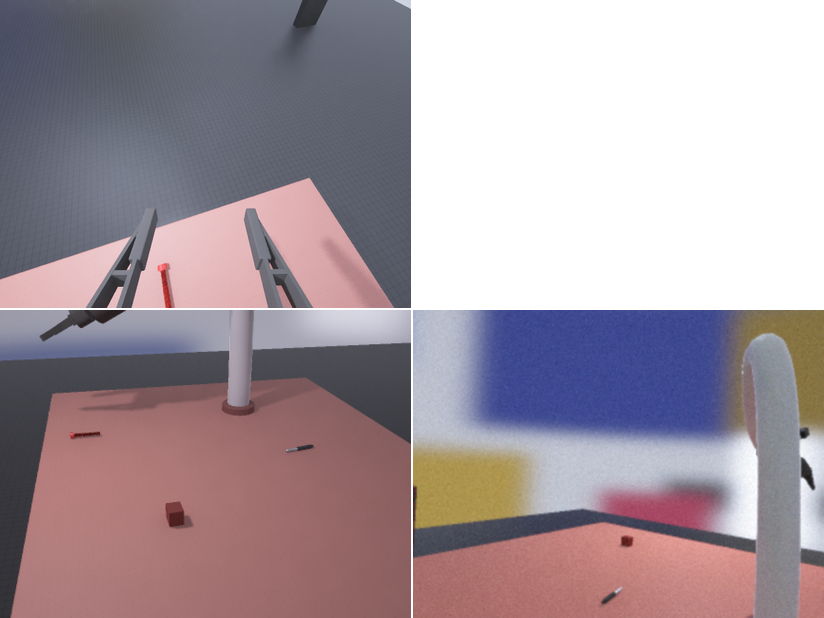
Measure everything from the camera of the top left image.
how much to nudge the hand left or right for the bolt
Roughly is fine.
left 61 mm
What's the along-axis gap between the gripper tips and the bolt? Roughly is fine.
about 39 mm
